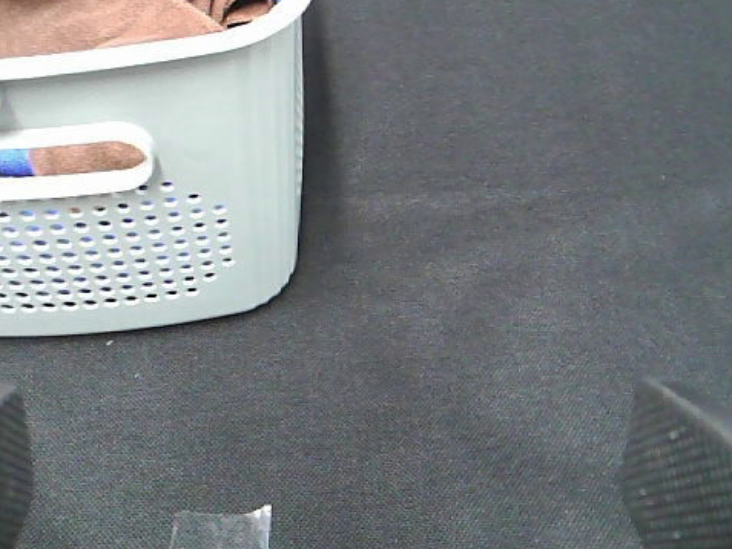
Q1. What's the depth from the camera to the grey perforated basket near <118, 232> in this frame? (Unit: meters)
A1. approximately 0.336 m

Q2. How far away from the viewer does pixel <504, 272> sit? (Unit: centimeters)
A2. approximately 45.1 cm

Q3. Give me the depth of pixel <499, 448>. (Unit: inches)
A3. approximately 15.1 in

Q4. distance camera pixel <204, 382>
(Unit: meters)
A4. approximately 0.398 m

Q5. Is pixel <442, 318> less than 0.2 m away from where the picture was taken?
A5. no

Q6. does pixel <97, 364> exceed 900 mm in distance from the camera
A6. no

